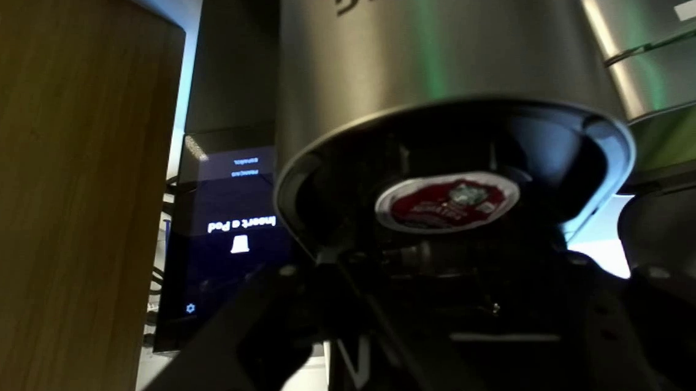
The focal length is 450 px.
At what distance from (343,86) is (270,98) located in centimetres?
15.9

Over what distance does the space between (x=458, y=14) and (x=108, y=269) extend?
0.31 m

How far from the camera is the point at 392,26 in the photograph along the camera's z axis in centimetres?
12.1

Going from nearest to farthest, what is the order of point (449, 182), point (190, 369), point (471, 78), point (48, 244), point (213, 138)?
point (190, 369) → point (471, 78) → point (449, 182) → point (213, 138) → point (48, 244)

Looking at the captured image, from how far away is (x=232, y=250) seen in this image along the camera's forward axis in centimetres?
23.4

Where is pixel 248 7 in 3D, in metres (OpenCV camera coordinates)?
(-0.068, -0.130, 0.308)

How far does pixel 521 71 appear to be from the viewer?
11.2 cm

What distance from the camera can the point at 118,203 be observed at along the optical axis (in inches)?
13.81

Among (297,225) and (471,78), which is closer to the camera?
(471,78)

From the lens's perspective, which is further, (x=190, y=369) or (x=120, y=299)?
(x=120, y=299)

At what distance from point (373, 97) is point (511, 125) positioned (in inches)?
1.62

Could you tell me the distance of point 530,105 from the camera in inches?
4.40

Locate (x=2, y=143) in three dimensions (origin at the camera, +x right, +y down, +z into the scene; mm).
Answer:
(-233, -35, 309)

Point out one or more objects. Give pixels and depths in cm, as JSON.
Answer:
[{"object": "coffee maker", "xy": [438, 51], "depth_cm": 11.4}, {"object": "coffee pod", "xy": [447, 203], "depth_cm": 15.3}]

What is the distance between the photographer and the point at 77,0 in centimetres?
38.3

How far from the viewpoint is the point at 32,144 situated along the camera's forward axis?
0.32 m

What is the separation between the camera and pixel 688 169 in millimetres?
332

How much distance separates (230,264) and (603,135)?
0.18 metres
